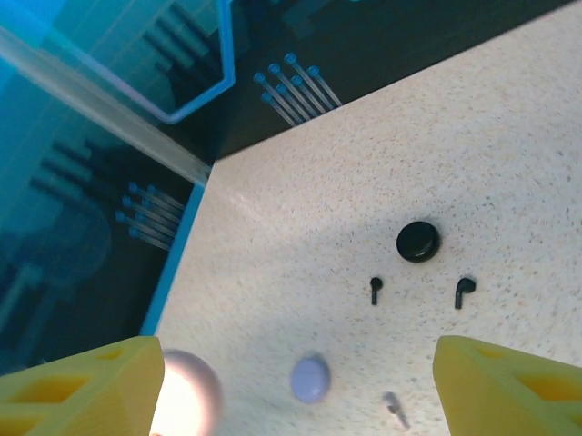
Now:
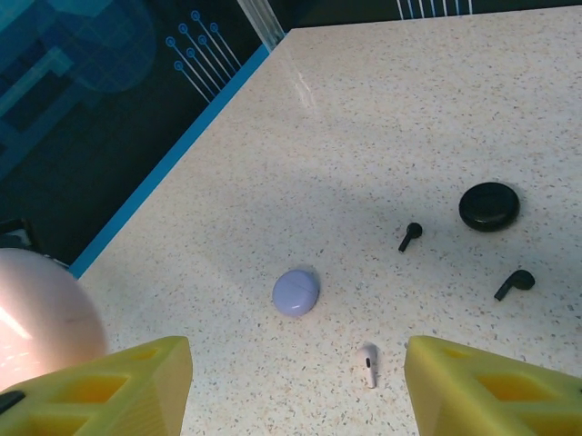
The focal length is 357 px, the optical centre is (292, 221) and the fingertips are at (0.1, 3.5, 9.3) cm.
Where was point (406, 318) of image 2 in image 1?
[403, 357]
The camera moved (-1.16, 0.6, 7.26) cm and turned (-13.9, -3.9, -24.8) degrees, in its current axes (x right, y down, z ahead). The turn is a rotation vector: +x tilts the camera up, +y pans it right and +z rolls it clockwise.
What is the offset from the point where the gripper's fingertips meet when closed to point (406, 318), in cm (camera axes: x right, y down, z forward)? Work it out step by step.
Match in image 1: (403, 357)
Lens distortion: small
Corrected for the turn = (403, 357) rotated by (13.9, 3.9, 24.8) degrees = (374, 305)
Parallax in x = 374 - 406 = -32 px
Pixels from centre = 374 - 292 = 82 px
Depth = (focal length * move right - pixels from centre * move ahead) / parallax = (357 * (-1.16) - 82 * 7.26) / (-32) = (-414.12 - 595.32) / (-32) = -1009.44 / (-32) = 31.5 cm
Right of the camera = (x - centre x) * depth / focal length = (406 - 292) * 31.5 / 357 = 10.1 cm
Down from the camera = (y - centre y) * depth / focal length = (318 - 221) * 31.5 / 357 = 8.6 cm
From the fingertips = (right, down, depth) - fingertips = (10.1, 8.6, 31.5) - (0.1, 3.5, 9.3) = (10.0, 5.1, 22.2) cm
Would closing now pinch that exact spot? no
